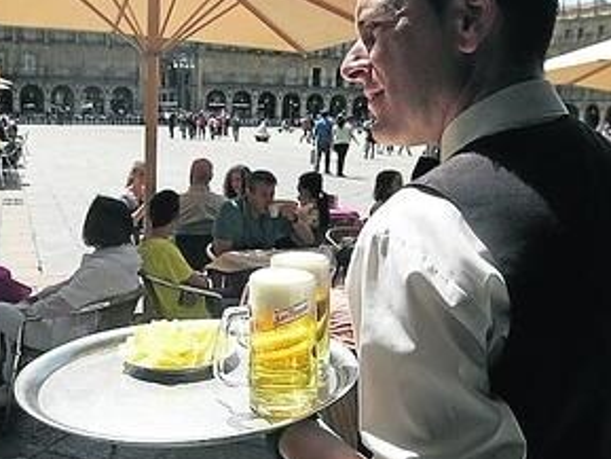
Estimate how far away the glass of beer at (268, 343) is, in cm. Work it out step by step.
Edge pixels: (269, 266), (269, 421)
True span ~ 21.5 cm
Span in the image = 421 - 266 = 155 px
Focal length ~ 720 px
Distance = focal length * true span / span in the image = 720 * 21.5 / 155 = 99.9 cm
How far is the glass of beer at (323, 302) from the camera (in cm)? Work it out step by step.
Edge pixels: (274, 254), (326, 377)
True span ~ 19.9 cm
Span in the image = sqrt((326 - 274)**2 + (377 - 254)**2) = 134 px
Distance = focal length * true span / span in the image = 720 * 19.9 / 134 = 106.9 cm
